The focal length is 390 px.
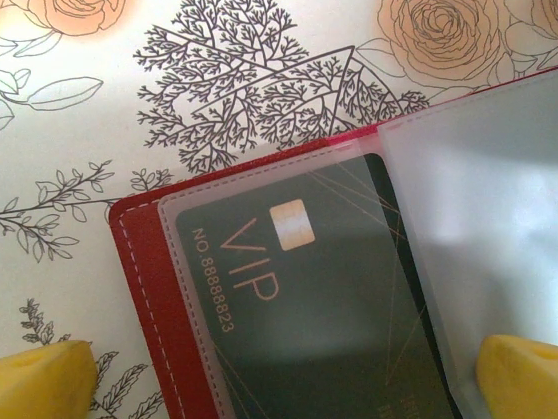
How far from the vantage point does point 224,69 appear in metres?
0.11

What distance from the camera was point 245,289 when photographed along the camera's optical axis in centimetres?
9.2

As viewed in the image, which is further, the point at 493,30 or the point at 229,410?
the point at 493,30

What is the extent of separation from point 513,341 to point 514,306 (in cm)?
1.3

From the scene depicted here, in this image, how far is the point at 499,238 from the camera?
3.79 inches

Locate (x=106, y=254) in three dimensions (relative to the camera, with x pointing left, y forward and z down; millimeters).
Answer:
(45, 100, 12)

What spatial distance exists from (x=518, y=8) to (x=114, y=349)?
15.0cm

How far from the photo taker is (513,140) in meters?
0.10

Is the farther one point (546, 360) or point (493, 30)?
point (493, 30)

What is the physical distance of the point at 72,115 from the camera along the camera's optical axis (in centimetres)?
10.6

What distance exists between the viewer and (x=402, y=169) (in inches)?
3.90

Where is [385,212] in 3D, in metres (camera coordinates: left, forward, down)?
(-0.026, 0.096, 0.001)

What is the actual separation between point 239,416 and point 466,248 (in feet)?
0.22

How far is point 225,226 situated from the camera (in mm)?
93

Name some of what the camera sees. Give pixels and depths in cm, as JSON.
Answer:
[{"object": "open red card holder", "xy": [150, 303], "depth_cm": 9.1}, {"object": "flowered table", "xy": [76, 93], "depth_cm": 10.7}, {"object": "dark credit card", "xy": [305, 343], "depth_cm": 9.1}]

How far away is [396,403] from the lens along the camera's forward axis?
0.09 metres

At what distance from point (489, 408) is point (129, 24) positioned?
0.14 m
